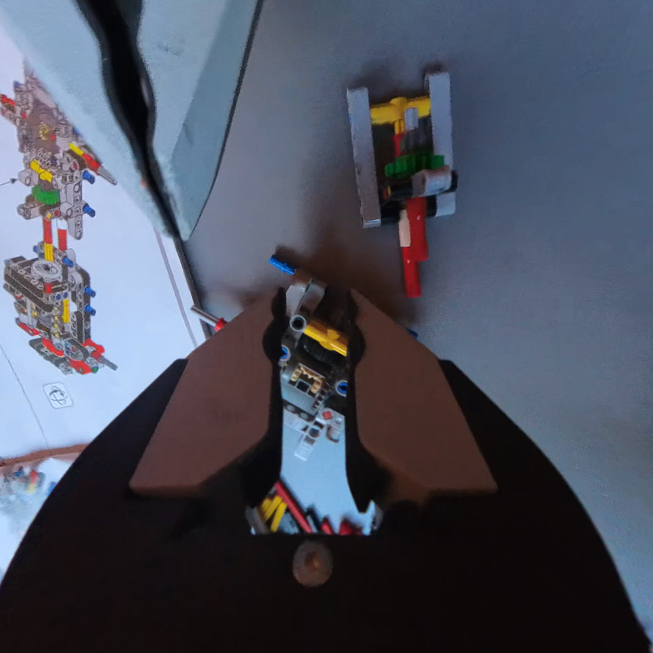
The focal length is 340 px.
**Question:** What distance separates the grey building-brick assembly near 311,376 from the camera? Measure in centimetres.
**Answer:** Approximately 15.4 cm.

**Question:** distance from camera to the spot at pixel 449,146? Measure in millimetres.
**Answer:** Approximately 145 mm.

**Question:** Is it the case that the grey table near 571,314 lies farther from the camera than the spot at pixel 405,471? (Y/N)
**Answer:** Y.

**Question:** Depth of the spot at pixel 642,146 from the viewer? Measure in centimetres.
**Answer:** Approximately 14.4 cm.

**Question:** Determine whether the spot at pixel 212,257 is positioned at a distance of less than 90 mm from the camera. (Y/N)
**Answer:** N.

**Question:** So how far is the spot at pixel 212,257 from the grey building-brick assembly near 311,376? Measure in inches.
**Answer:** Approximately 3.1 in.

